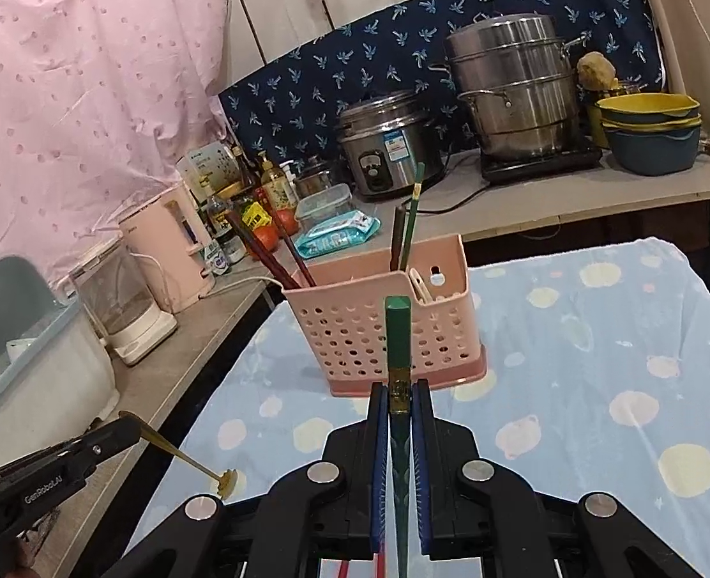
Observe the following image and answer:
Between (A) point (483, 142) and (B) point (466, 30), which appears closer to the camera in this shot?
(B) point (466, 30)

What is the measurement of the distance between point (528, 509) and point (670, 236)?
0.854m

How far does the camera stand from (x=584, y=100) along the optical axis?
794 mm

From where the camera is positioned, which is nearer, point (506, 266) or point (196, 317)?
point (506, 266)

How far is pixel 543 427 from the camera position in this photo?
1.007 ft

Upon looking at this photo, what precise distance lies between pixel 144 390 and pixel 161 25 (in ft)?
3.559

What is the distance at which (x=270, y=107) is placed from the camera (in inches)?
49.19

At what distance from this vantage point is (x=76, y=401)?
0.470 m

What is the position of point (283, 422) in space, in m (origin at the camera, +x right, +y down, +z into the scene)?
(-0.086, 0.155, 0.443)

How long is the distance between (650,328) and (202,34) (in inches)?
57.48

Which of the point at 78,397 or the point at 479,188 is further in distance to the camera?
the point at 479,188

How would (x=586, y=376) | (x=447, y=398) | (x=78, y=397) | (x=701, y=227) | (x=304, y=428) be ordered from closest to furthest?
(x=586, y=376), (x=447, y=398), (x=304, y=428), (x=78, y=397), (x=701, y=227)

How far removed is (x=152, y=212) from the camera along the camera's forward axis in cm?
74.0

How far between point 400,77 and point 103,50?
0.914 m

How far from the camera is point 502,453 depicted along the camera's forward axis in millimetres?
303

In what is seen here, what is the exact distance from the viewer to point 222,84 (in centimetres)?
127.7

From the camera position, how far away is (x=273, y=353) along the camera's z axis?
581 mm

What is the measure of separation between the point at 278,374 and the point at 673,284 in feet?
1.773

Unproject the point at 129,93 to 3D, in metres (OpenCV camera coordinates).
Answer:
(-0.687, -0.575, 0.934)

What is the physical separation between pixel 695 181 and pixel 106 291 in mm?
1247

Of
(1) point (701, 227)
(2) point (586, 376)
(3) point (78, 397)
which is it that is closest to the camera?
(2) point (586, 376)

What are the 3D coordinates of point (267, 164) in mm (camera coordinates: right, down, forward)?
(-277, -384, 1165)

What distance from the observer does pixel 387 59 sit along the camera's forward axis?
3.447ft
